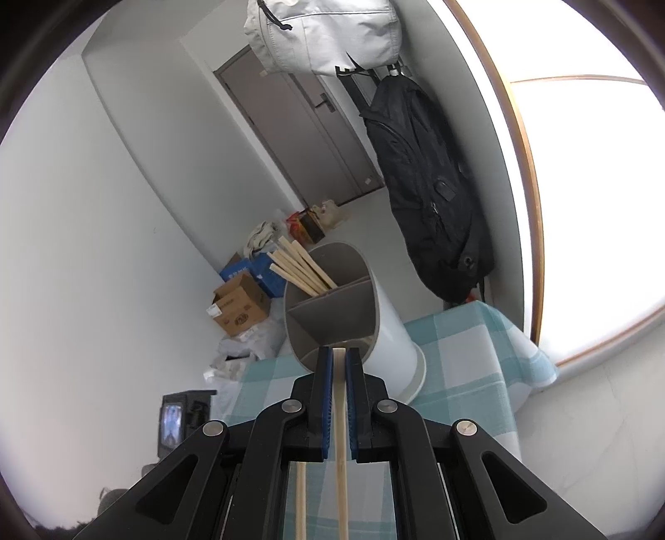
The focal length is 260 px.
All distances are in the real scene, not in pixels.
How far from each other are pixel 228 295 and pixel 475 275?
106.1cm

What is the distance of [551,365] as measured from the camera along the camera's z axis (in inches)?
12.86

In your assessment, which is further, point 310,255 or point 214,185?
point 214,185

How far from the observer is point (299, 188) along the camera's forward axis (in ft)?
8.19

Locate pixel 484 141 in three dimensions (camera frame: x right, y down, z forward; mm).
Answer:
(168, -170, 226)

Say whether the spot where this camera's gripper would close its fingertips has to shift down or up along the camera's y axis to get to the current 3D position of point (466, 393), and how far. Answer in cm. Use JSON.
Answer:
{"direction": "down", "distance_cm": 7.6}

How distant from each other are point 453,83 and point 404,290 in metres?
0.91

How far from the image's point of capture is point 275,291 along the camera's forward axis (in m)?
1.43

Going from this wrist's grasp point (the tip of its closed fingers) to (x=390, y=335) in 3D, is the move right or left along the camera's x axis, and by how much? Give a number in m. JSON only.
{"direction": "right", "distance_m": 0.044}

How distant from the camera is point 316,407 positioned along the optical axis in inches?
3.03

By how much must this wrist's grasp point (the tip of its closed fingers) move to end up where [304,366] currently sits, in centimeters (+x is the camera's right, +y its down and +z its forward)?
(-3.6, 4.1, 11.6)

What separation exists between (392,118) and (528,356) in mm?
439

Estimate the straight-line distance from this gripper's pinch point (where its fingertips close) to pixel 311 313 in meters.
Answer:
0.15

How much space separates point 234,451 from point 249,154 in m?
2.54

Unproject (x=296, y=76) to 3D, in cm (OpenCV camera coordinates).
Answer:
(-38.7, -193.4, 171.9)

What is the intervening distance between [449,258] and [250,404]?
1.444 ft

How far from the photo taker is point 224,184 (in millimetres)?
1671

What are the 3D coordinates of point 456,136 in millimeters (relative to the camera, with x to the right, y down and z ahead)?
(187, -244, 326)

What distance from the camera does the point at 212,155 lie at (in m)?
1.61

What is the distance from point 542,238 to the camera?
0.24m

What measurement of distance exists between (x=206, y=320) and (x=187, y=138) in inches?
52.51

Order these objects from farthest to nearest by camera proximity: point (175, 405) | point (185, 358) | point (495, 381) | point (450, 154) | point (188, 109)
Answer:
1. point (188, 109)
2. point (185, 358)
3. point (450, 154)
4. point (495, 381)
5. point (175, 405)

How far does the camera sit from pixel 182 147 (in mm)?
1337

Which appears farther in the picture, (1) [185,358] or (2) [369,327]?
(1) [185,358]

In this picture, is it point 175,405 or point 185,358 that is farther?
point 185,358

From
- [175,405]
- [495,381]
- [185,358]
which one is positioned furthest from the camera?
[185,358]

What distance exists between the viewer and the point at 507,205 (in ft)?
0.83
